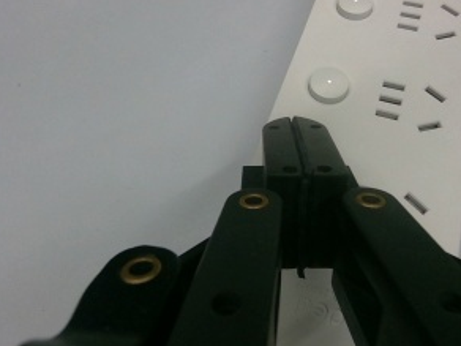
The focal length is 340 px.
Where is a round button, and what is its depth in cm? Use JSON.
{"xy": [329, 84], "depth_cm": 13.0}
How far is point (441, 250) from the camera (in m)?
0.06
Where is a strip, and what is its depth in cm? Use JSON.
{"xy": [406, 70], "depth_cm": 13.1}
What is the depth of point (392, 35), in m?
0.14
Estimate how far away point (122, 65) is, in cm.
18.3
